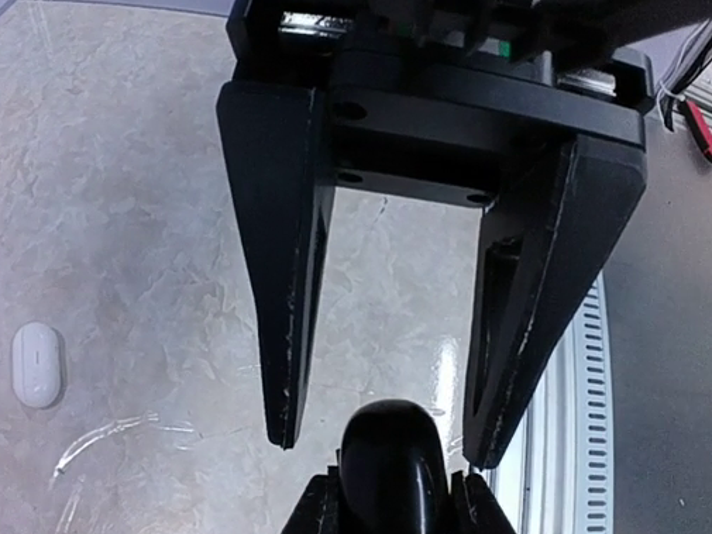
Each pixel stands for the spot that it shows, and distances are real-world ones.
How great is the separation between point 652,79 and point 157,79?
20.92 inches

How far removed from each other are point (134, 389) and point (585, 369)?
1.227ft

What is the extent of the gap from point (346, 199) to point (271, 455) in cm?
23.8

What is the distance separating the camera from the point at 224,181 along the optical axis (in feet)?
1.477

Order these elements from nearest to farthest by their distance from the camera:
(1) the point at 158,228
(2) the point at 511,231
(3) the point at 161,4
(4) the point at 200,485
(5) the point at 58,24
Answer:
(2) the point at 511,231, (4) the point at 200,485, (1) the point at 158,228, (5) the point at 58,24, (3) the point at 161,4

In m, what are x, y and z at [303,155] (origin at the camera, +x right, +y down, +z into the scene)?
(-0.010, -0.022, 0.096)

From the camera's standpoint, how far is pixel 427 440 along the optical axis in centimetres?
8.4

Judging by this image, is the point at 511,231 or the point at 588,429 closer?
the point at 511,231

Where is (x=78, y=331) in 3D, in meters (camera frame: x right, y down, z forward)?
(-0.224, 0.053, 0.358)

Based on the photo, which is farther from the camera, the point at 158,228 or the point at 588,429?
the point at 158,228

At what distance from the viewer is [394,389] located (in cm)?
37.6

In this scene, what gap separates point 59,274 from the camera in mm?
379

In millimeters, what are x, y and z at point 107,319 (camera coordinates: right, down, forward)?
(-200, 43, 368)

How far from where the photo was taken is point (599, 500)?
1.131ft

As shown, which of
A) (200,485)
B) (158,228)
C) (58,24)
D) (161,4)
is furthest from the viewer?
(161,4)

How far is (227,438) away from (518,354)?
0.950 feet

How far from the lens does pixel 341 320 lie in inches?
15.68

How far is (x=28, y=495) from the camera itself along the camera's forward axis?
0.289 metres

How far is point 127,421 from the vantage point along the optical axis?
0.332 m

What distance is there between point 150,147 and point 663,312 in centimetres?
54.7

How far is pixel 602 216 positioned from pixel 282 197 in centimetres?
6.5

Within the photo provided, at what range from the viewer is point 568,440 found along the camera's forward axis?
1.210 feet

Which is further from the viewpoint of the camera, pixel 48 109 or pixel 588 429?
pixel 48 109
